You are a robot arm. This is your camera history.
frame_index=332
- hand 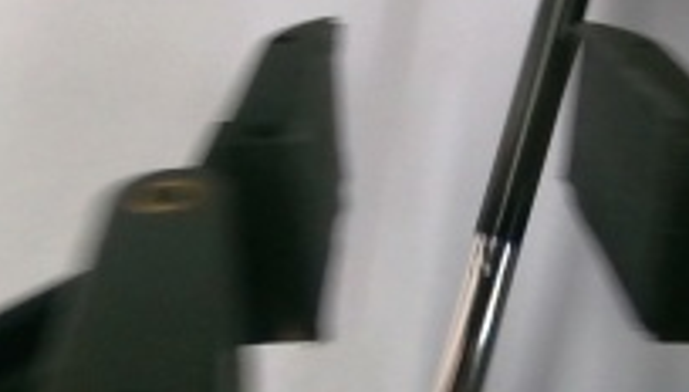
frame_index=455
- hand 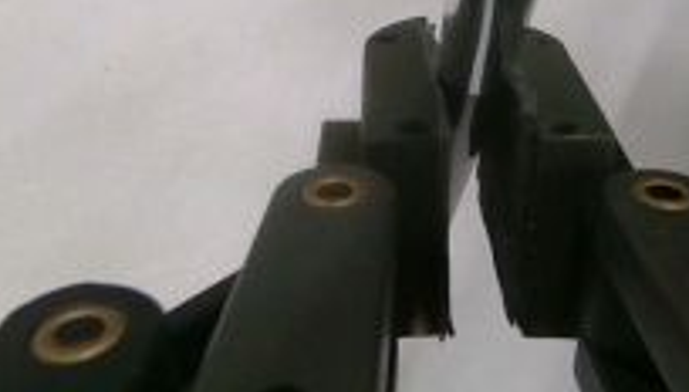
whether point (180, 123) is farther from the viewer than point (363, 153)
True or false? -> True.
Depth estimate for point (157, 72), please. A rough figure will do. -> About 0.23 meters.
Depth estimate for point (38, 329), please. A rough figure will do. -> About 0.07 meters.
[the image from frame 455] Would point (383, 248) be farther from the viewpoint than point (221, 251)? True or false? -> False.
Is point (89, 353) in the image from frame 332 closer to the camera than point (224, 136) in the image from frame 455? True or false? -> True.
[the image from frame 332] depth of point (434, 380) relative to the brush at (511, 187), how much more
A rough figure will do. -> About 0.05 meters.
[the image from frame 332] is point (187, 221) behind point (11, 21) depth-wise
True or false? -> False.
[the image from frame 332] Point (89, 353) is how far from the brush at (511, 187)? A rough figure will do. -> About 0.07 meters.
